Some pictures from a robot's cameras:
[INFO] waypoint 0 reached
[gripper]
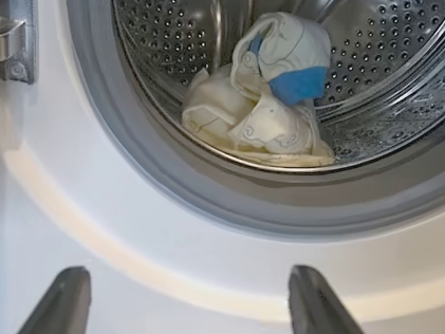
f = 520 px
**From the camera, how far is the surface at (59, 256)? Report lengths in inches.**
16.1 inches

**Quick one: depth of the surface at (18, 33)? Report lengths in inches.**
12.7 inches

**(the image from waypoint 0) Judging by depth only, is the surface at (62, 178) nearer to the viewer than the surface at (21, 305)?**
yes

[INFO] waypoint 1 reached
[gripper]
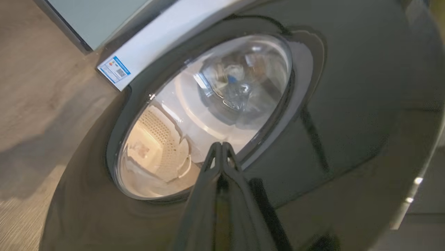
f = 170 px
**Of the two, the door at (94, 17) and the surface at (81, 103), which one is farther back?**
the surface at (81, 103)

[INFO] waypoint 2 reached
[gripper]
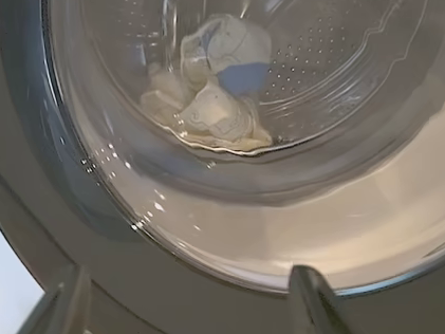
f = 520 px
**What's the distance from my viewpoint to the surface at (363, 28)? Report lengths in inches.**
16.0 inches

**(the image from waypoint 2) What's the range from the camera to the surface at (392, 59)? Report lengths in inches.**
16.5 inches

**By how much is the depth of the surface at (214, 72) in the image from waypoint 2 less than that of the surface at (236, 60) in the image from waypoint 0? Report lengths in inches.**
3.2 inches

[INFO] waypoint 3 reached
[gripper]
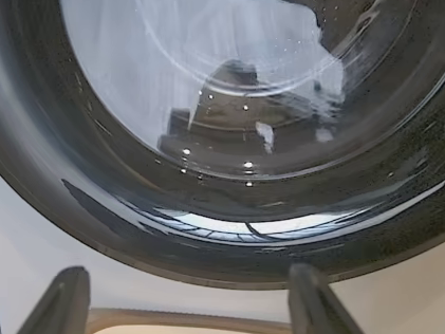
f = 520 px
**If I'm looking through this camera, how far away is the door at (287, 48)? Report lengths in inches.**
16.2 inches

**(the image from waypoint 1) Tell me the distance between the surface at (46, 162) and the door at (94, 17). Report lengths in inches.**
16.2 inches

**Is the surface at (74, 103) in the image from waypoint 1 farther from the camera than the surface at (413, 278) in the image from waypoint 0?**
yes

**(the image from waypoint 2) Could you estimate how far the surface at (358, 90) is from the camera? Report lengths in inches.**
17.0 inches

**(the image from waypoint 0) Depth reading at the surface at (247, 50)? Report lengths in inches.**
20.4 inches

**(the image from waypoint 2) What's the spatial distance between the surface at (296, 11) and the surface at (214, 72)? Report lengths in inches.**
3.1 inches

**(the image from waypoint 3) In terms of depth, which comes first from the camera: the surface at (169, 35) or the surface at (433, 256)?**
the surface at (169, 35)

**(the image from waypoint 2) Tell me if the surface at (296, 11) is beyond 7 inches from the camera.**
yes

